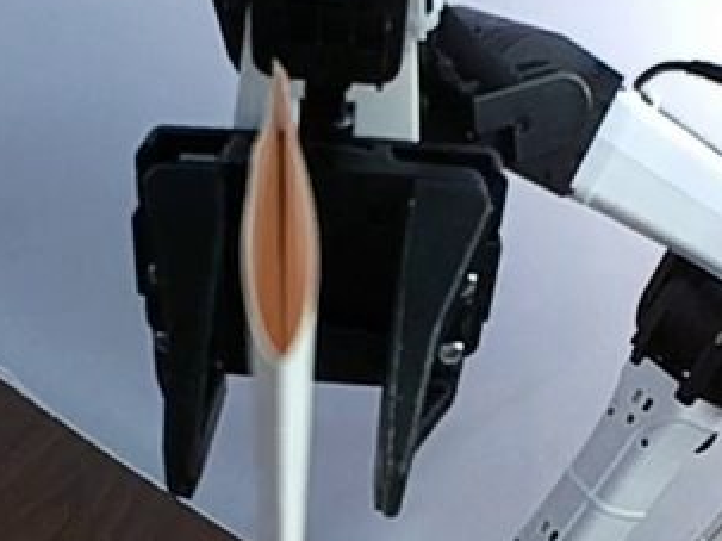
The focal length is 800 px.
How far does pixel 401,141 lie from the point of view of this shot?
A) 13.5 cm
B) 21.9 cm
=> B) 21.9 cm
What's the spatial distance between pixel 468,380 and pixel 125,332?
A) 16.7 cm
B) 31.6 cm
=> B) 31.6 cm
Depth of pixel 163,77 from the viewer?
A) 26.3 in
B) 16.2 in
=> A) 26.3 in
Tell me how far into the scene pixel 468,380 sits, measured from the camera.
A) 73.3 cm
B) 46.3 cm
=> A) 73.3 cm
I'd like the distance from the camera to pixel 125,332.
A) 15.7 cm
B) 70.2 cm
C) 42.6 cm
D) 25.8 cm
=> B) 70.2 cm
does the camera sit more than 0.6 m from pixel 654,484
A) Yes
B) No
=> B) No
